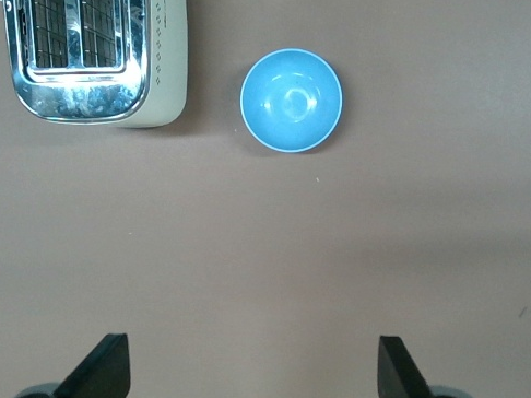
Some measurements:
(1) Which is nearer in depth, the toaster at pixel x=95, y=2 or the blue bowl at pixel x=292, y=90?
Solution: toaster
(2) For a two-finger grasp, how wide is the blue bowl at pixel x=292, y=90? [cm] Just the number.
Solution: 13.7
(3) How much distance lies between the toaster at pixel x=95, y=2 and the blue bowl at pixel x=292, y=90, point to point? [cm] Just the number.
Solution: 26.3
